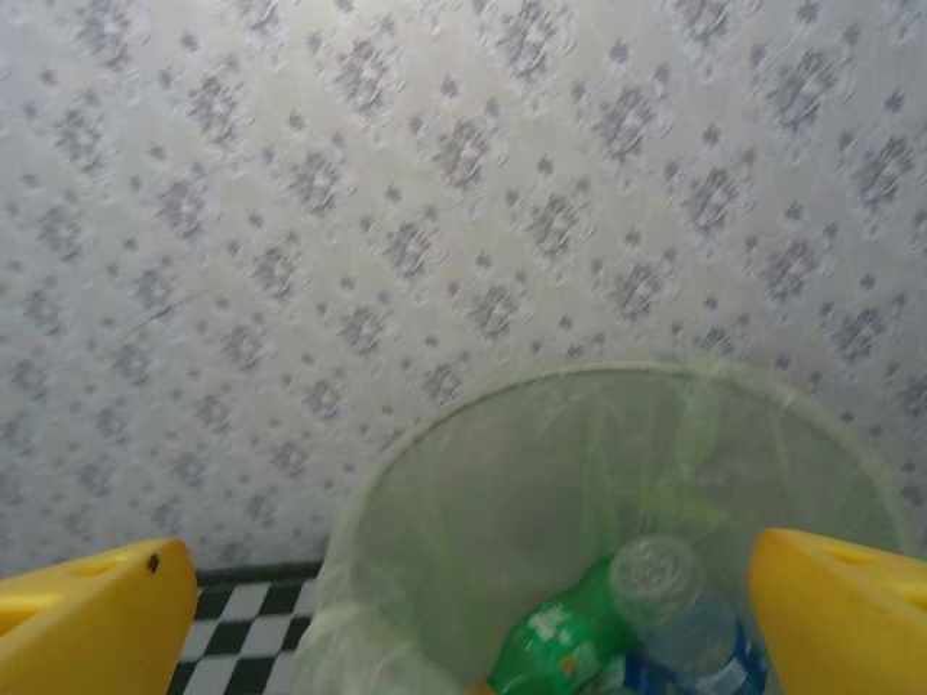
From the camera's view, which side of the green bottle at pixel x=558, y=647, left or right, is farther from the gripper?
(A) left
(B) right
Answer: (B) right
If I draw an arrow from the green bottle at pixel x=558, y=647 to the gripper, does it point left or right?
(A) left
(B) right
Answer: (A) left
